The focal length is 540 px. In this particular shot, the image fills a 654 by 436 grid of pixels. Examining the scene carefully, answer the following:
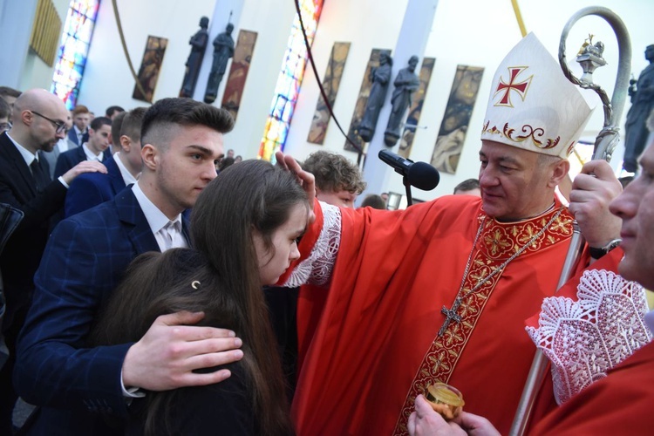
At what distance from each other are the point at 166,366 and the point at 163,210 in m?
0.84

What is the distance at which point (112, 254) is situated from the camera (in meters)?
1.53

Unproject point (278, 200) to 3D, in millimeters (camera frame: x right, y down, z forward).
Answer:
(-121, -43, 1360)

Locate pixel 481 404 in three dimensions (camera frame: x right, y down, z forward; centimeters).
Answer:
(49, 59, 172)

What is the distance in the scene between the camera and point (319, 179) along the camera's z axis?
2701 millimetres

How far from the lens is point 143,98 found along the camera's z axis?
49.4ft

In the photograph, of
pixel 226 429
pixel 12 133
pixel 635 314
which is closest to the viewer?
pixel 226 429

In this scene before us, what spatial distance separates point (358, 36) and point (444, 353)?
15.1m

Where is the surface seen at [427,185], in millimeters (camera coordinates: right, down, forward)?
(329, -107, 1778)

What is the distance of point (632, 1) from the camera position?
10.9m

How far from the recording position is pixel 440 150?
13531mm

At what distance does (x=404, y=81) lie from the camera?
887 cm

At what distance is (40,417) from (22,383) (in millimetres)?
238

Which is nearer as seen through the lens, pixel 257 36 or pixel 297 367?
pixel 297 367

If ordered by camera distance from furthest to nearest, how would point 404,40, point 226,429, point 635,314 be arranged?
1. point 404,40
2. point 635,314
3. point 226,429

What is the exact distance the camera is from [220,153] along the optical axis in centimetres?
197

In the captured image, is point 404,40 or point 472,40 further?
point 472,40

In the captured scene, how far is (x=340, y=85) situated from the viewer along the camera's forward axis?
51.7ft

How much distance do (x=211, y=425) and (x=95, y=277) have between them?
24.5 inches

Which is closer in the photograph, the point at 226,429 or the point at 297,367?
the point at 226,429

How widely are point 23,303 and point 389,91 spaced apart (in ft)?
25.4

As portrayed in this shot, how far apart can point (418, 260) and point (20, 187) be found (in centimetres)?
218

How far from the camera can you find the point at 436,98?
1389cm
